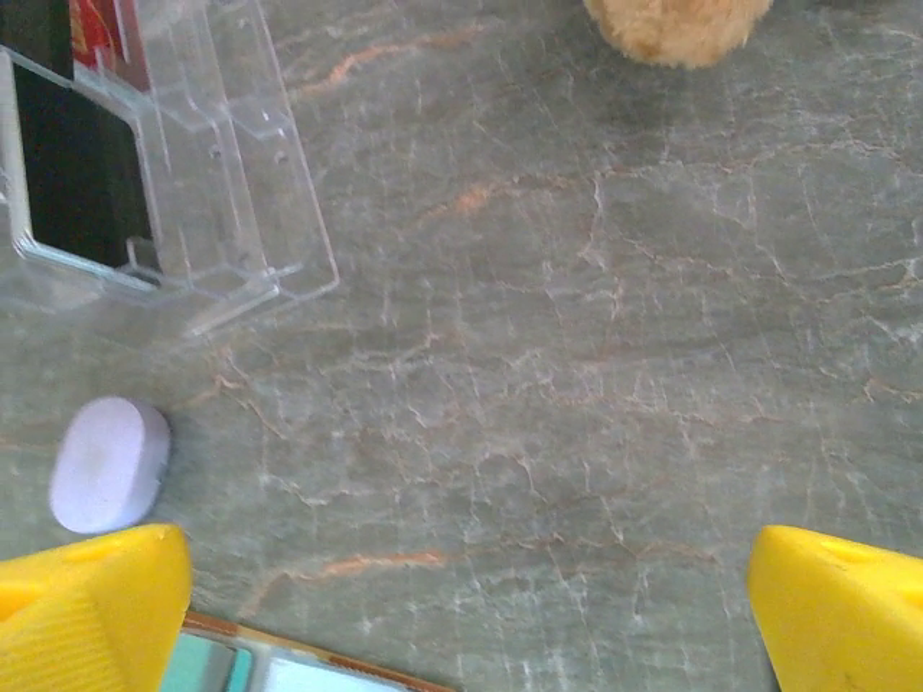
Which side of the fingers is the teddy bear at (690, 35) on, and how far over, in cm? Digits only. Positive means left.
-7.6
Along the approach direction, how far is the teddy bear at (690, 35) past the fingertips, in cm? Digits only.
15.0
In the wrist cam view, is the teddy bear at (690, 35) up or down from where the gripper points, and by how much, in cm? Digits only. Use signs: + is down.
-8.3
